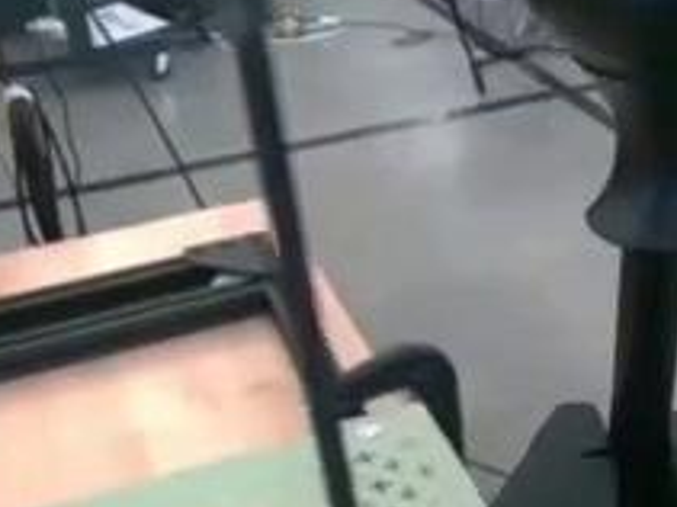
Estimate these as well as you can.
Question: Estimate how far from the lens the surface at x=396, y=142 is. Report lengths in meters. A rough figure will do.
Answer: The distance from the camera to the surface at x=396, y=142 comes out to 2.8 m.

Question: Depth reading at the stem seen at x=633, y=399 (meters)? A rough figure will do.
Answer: Seen from the camera, the stem seen at x=633, y=399 lies at a depth of 0.1 m.

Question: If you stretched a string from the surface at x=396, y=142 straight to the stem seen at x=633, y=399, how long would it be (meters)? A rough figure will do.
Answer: The distance separating the surface at x=396, y=142 and the stem seen at x=633, y=399 is roughly 2.7 m.

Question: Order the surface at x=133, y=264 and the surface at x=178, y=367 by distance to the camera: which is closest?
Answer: Between the surface at x=133, y=264 and the surface at x=178, y=367, the one more in the foreground is the surface at x=178, y=367.

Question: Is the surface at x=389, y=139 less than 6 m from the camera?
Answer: yep

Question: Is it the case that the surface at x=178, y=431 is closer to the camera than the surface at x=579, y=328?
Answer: yep

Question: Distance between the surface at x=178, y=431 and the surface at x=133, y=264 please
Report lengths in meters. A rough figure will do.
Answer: Going straight from the surface at x=178, y=431 to the surface at x=133, y=264 covers 0.2 m.

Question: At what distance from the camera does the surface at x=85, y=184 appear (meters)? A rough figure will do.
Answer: The depth at the surface at x=85, y=184 is 2.7 m.

